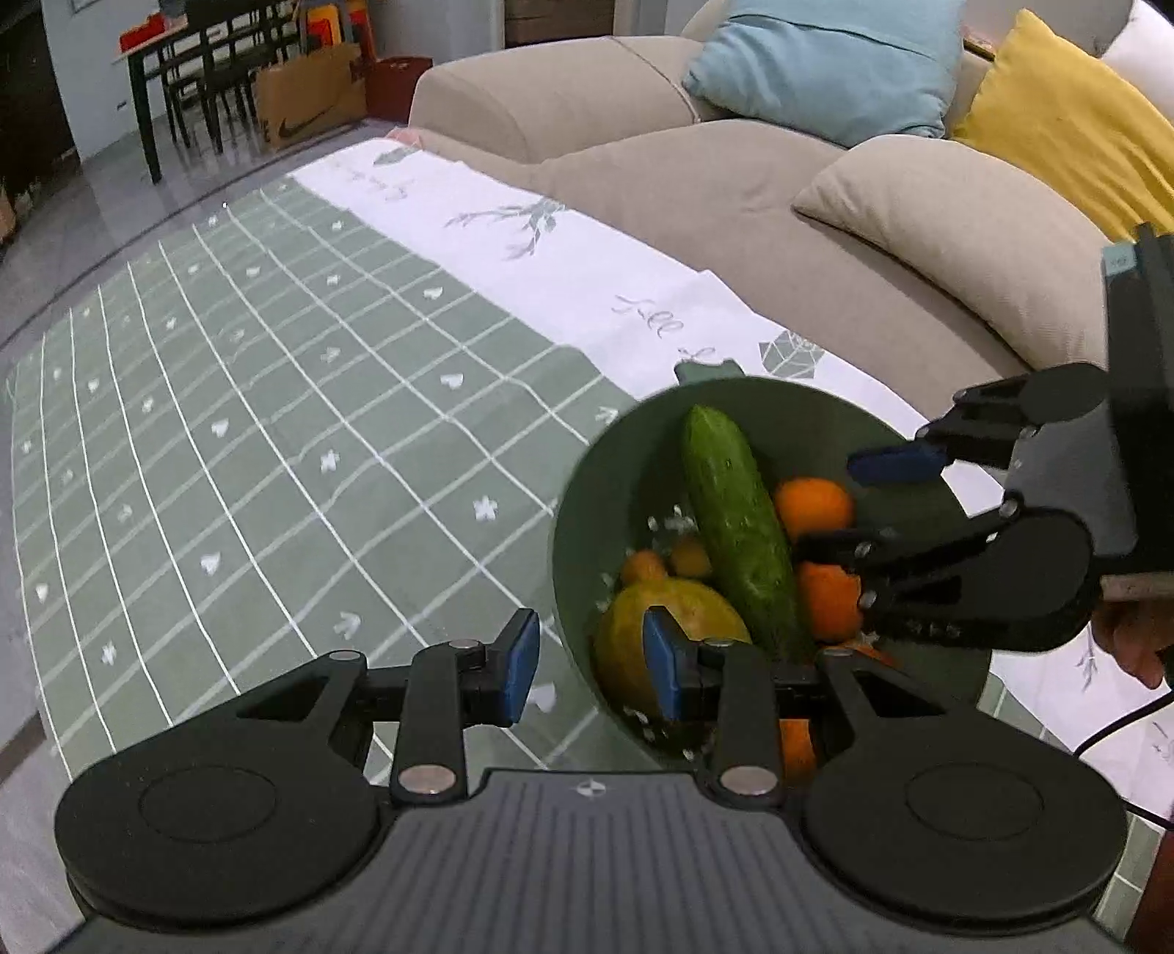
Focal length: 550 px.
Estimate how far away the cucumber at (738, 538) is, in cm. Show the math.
Actual size ≈ 3.5 cm
Opposite edges: (706, 550), (779, 524)
Size in pixels = √((779 − 706)² + (550 − 524)²) = 77 px
Distance = focal length × actual size ÷ size in pixels = 550 × 3.5 ÷ 77 = 25.0 cm
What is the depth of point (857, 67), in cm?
58.0
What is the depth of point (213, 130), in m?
1.780
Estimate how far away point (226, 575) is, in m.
0.263
